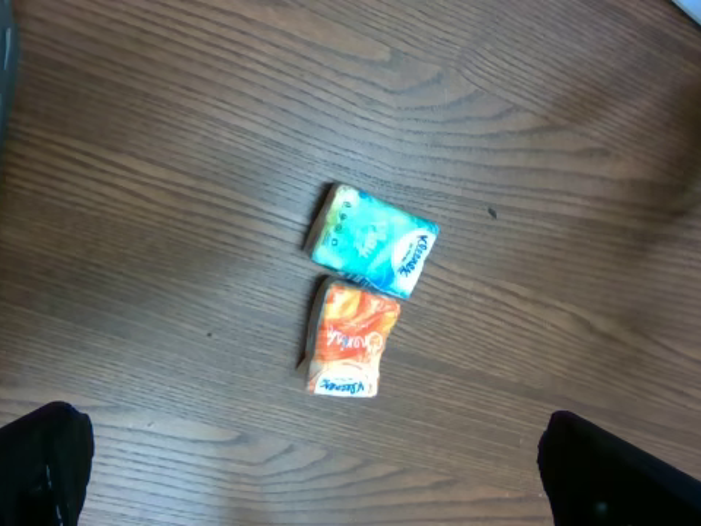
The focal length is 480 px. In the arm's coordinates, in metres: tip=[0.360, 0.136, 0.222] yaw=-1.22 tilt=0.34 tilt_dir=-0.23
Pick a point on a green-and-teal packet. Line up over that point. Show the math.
Green-and-teal packet: at (370, 241)
Going straight down, the gripper lands at: (244, 256)
Gap right in the image ≈ 0.078 m
Gap up in the image ≈ 0.013 m
Image right, in the arm's axes = (cos(yaw), sin(yaw)) = (cos(-1.22), sin(-1.22)) = (0.344, -0.939)
Image up, in the arm's axes = (-sin(yaw), cos(yaw)) = (0.939, 0.344)
Move = gap right · image right + gap up · image up = 0.078 · (0.344, -0.939) + 0.013 · (0.939, 0.344) = (0.039, -0.069) m
Target = tip + move = (0.360, 0.136) + (0.039, -0.069) = (0.399, 0.067) m
Distance to move = √(0.039² + (-0.069)²) = 0.079 m
Lined up before the move (within 0.02 m)? 0.079 ≥ 0.02, so no
